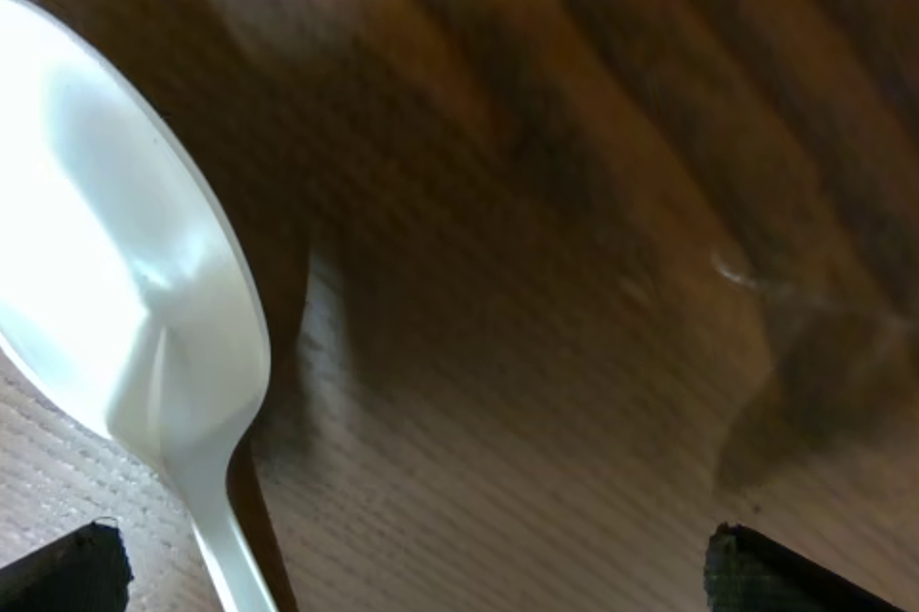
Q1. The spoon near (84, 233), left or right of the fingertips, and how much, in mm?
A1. Approximately 39 millimetres to the left.

